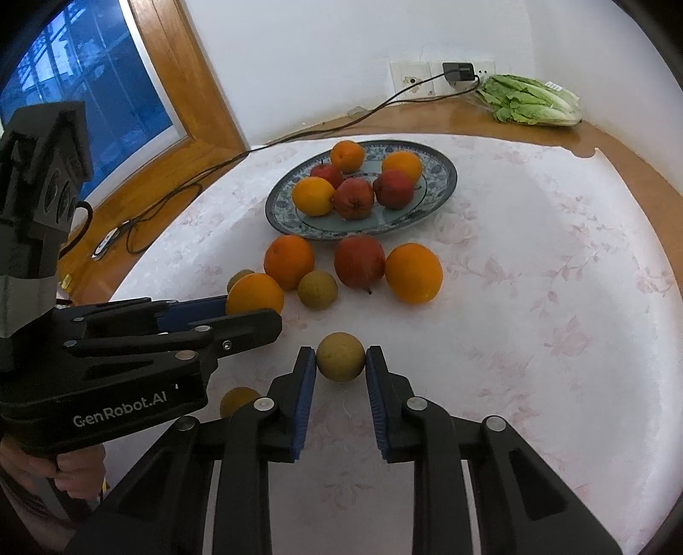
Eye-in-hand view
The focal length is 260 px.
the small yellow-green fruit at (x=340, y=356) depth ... 11.4 centimeters.
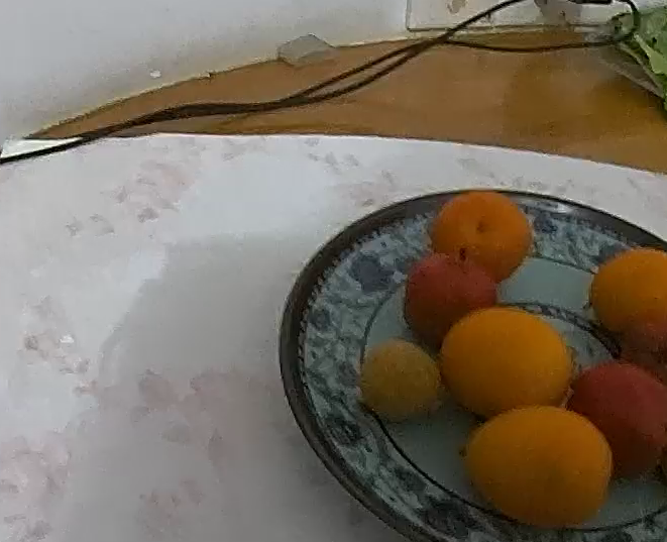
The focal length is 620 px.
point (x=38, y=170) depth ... 33.2 centimeters.
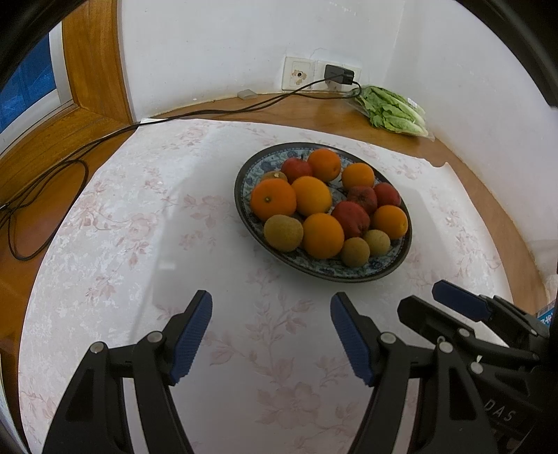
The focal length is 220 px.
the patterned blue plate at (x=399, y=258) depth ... 15.5 centimeters.
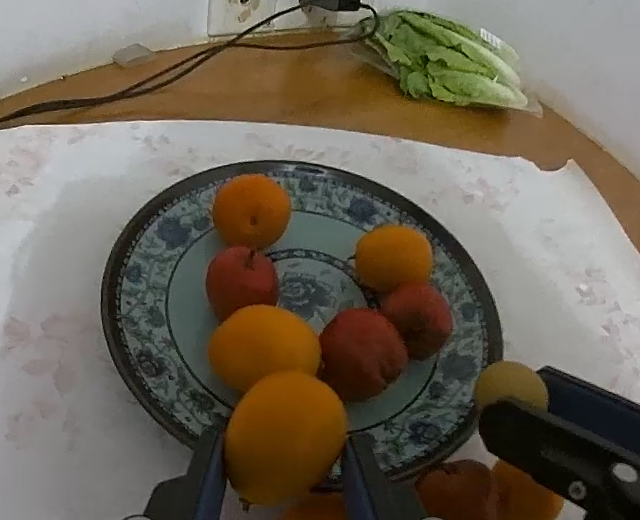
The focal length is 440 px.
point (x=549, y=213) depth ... 31.6 centimeters.
